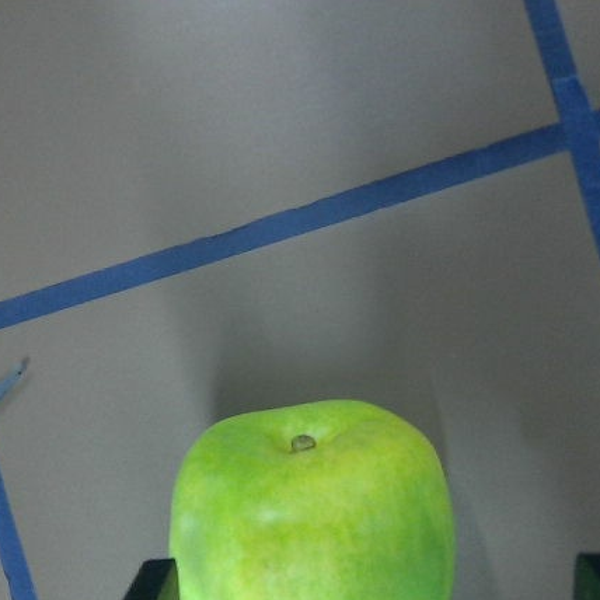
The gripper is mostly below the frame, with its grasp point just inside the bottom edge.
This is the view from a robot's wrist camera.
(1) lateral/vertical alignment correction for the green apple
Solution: 1.5 cm to the left / 0.9 cm up.
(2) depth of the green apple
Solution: Approx. 16.3 cm.
